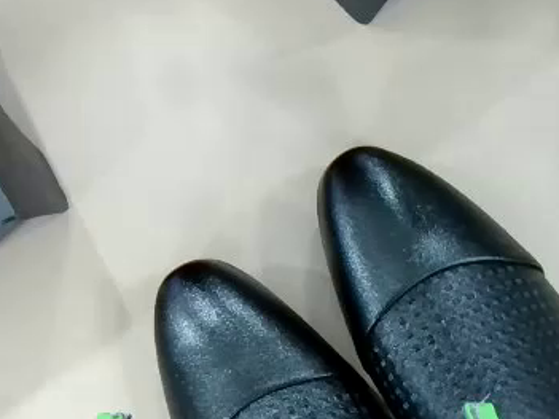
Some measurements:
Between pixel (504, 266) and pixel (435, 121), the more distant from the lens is pixel (435, 121).
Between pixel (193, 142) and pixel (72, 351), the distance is 4.6 in.
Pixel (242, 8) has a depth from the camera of 11.4 in.
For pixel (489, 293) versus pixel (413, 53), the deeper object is pixel (413, 53).
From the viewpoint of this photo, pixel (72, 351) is 10.3 in away.
